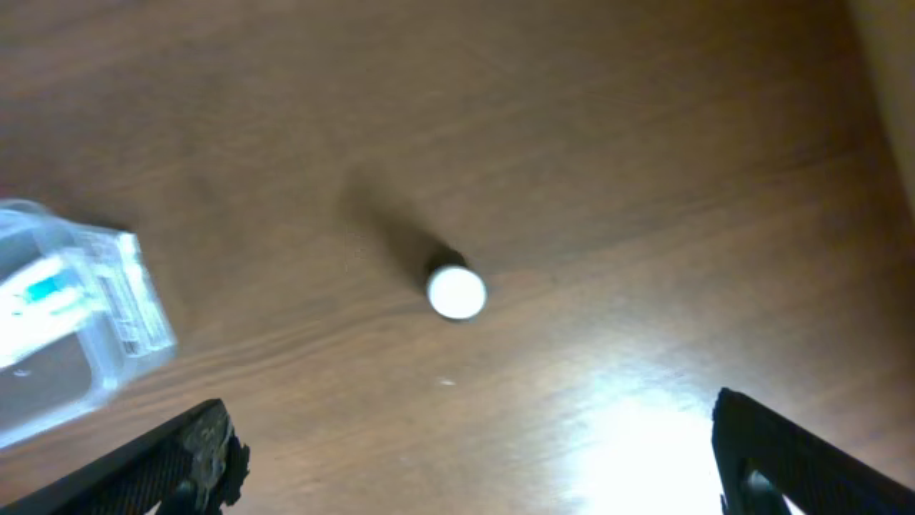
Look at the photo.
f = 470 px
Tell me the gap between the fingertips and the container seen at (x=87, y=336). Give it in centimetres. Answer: My estimate: 28.7 centimetres.
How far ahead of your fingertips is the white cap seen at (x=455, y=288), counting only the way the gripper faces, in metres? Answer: Around 0.164 metres to go.
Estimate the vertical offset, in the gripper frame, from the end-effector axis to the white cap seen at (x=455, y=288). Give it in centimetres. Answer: It's 5.7 centimetres down in the gripper's frame.
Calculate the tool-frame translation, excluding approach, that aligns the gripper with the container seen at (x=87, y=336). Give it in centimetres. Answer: Shift 22.2 centimetres left and 8.9 centimetres down.
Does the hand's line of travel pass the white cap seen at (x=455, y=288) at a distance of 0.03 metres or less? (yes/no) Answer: no
